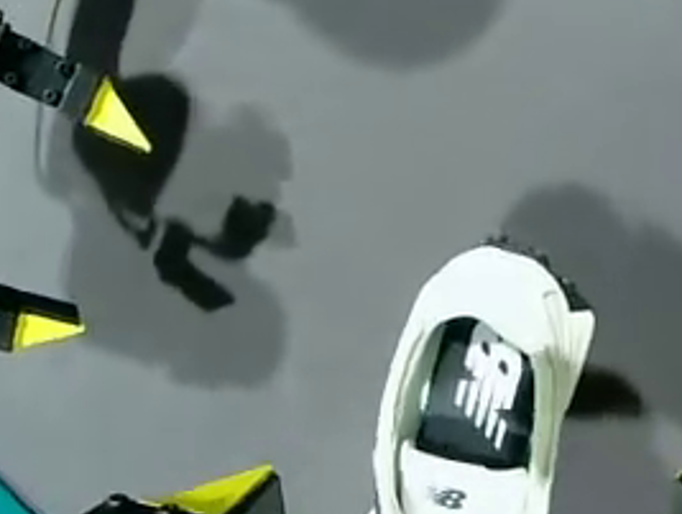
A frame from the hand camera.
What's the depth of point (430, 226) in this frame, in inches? about 12.7 in
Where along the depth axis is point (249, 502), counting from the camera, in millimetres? about 94 mm
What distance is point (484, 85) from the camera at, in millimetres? about 320 mm
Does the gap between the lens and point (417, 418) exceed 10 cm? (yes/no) yes
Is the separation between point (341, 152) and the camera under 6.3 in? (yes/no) no
